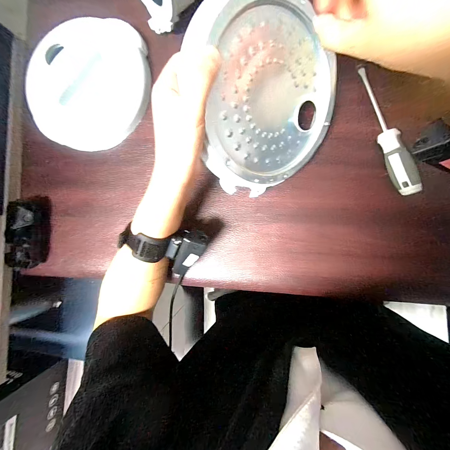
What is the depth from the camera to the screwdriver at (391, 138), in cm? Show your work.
Edge pixels: (361, 64), (407, 196)
True size across the view ~ 18.6 cm
Apparent size = sqrt((407 - 361)**2 + (196 - 64)**2) = 140 px
Focal length ~ 210 px
Depth = focal length * true size / apparent size = 210 * 18.6 / 140 = 27.9 cm
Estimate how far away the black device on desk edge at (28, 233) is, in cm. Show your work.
Edge pixels: (28, 198), (27, 269)
True size across the view ~ 11.8 cm
Apparent size = sqrt((28 - 27)**2 + (269 - 198)**2) = 71 px
Depth = focal length * true size / apparent size = 210 * 11.8 / 71 = 34.9 cm
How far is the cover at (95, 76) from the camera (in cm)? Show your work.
Edge pixels: (87, 16), (87, 151)
True size across the view ~ 21.4 cm
Apparent size = 151 - 16 = 135 px
Depth = focal length * true size / apparent size = 210 * 21.4 / 135 = 33.3 cm
